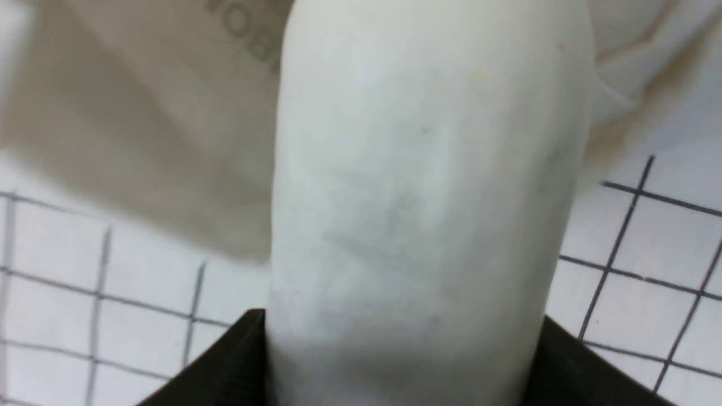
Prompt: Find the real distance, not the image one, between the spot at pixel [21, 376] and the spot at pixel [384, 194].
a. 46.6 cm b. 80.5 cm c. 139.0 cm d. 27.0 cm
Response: d

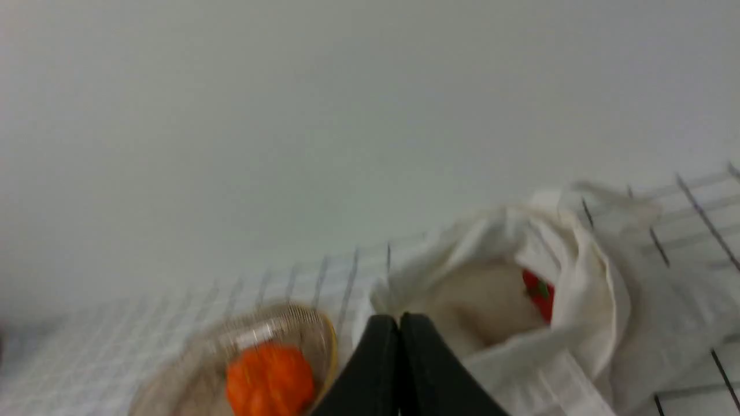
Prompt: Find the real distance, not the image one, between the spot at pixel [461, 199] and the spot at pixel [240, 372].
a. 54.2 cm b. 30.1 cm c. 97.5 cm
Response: b

